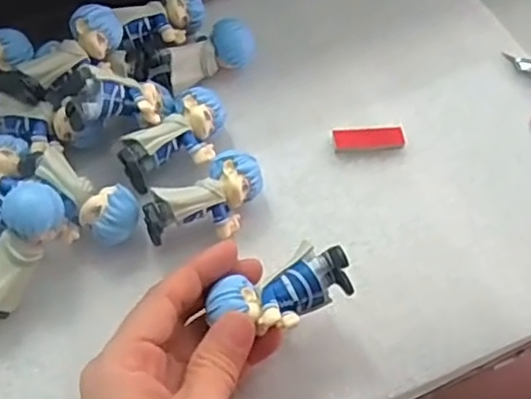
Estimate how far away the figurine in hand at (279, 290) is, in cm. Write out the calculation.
Opposite edges: (207, 323), (349, 262)
Actual span ≈ 6.4 cm
Apparent span = √((349 - 207)² + (323 - 262)²) = 155 px
Focal length ≈ 670 px
Distance = focal length × actual span / apparent span = 670 × 6.4 / 155 = 27.7 cm
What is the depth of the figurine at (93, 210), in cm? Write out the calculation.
Opposite edges: (43, 151), (133, 234)
Actual span ≈ 6.0 cm
Apparent span = √((133 - 43)² + (234 - 151)²) = 122 px
Distance = focal length × actual span / apparent span = 670 × 6.0 / 122 = 33.0 cm
